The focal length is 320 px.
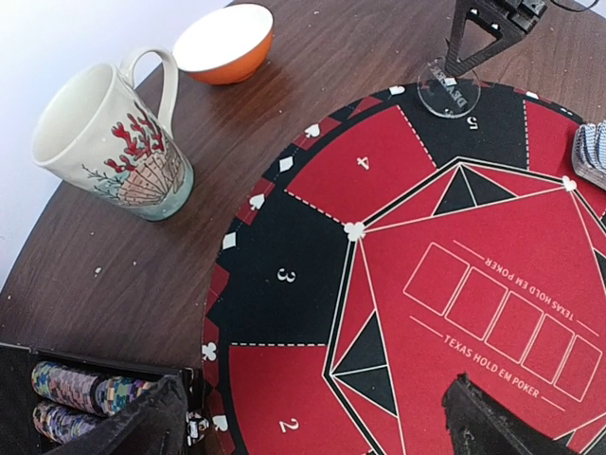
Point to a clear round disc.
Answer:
(449,90)

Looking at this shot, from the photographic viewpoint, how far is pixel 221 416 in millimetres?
219

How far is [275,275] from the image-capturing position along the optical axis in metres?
0.25

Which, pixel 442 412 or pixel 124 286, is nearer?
pixel 442 412

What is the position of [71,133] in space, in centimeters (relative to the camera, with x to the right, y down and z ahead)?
(-19.3, -8.3, 19.6)

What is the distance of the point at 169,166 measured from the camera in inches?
9.74

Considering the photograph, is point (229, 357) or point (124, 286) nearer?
point (229, 357)

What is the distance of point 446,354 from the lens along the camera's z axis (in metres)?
0.21

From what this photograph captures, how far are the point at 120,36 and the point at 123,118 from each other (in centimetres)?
26.1

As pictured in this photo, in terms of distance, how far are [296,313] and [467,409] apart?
0.17m

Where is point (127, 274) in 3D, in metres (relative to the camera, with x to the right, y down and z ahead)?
(-0.182, 0.037, 0.277)

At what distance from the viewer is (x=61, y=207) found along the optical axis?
1.087 feet

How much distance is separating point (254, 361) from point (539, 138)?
12.72 inches

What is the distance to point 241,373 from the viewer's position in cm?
22.7

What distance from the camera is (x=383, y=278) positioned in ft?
0.76

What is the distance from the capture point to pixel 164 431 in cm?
7.8

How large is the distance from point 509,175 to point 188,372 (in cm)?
30.9

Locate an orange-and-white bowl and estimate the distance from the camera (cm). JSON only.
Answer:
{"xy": [224, 43], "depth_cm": 32.3}

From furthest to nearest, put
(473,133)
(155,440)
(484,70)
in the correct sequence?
(484,70) → (473,133) → (155,440)

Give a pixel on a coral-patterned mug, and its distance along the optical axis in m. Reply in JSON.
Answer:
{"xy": [109, 142], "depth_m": 0.178}
